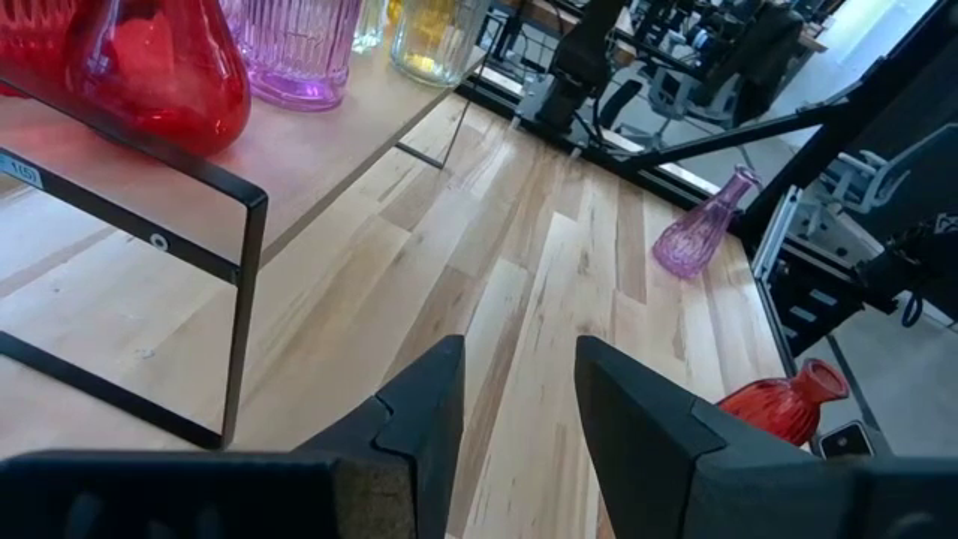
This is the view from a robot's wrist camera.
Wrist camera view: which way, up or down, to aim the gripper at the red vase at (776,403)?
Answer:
Down
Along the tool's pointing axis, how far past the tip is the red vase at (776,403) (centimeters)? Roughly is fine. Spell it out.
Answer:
Twenty-four centimetres
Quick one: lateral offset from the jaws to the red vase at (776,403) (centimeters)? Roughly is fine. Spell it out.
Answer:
Twenty-three centimetres right
